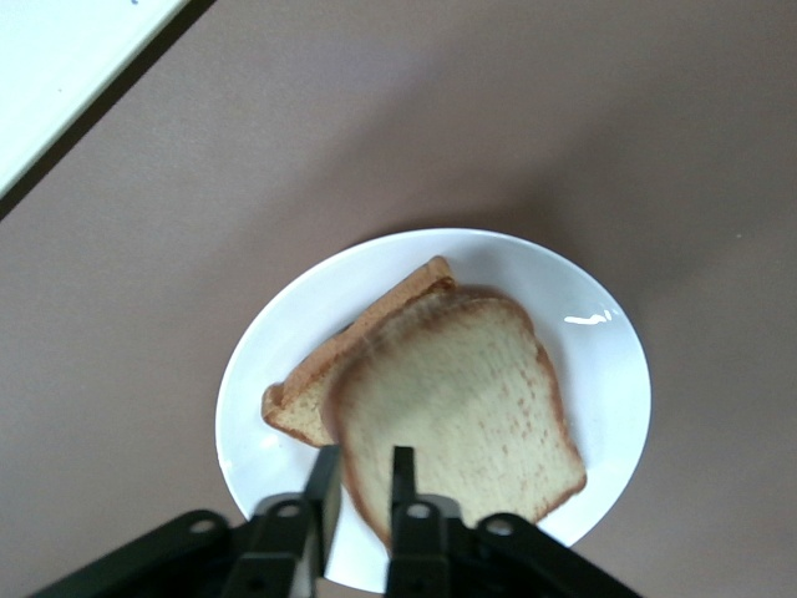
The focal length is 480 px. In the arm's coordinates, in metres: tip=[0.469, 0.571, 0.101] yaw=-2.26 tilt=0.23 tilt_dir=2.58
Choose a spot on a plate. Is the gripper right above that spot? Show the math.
Plate: at (585, 336)
Spot straight below the gripper: (371, 406)
Offset right in the image ≈ 0.108 m
Offset up in the image ≈ 0.012 m
Image right, in the arm's axes = (cos(yaw), sin(yaw)) = (cos(-2.26), sin(-2.26)) = (-0.636, -0.772)
Image up, in the arm's axes = (-sin(yaw), cos(yaw)) = (0.772, -0.636)
Move = offset right · image right + offset up · image up = 0.108 · (-0.636, -0.772) + 0.012 · (0.772, -0.636) = (-0.059, -0.091) m
Goal = tip + move = (0.469, 0.571) + (-0.059, -0.091) = (0.410, 0.480) m
Length of the move = √((-0.059)² + (-0.091)²) = 0.108 m
Lined up (within 0.02 m)? 0.108 ≥ 0.02, so no
